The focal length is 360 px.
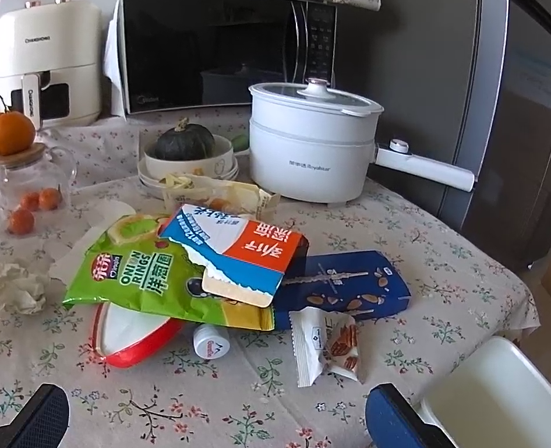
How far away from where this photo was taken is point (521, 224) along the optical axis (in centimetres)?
97.4

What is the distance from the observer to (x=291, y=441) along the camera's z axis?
26.3 cm

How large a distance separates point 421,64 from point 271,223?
573 millimetres

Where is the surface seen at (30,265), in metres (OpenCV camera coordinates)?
(-0.347, 0.049, 0.422)

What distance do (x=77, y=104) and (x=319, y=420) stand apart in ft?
2.537

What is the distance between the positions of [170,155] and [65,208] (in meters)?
0.219

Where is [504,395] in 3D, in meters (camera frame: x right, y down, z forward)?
(0.381, 0.246, 0.440)

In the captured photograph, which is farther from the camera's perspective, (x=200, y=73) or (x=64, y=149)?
(x=200, y=73)

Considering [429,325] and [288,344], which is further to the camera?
[429,325]

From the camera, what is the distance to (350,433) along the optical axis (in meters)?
0.277

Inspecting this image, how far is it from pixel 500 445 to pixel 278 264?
1.694 feet

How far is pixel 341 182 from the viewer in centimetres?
63.5

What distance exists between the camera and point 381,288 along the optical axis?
1.342 ft

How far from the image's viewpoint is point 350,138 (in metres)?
0.593

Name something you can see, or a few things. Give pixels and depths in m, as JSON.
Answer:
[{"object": "white bin", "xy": [500, 416], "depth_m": 0.441}, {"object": "dark blue snack box", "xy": [346, 285], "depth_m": 0.400}, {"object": "small bottle cap", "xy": [211, 342], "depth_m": 0.305}, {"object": "white electric pot", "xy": [311, 143], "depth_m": 0.590}, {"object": "squash", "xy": [184, 154], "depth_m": 0.596}, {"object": "microwave", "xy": [224, 49], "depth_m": 0.699}]

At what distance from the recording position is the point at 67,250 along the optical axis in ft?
1.527

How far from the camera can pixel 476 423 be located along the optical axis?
1.543ft

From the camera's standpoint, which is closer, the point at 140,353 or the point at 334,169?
the point at 140,353
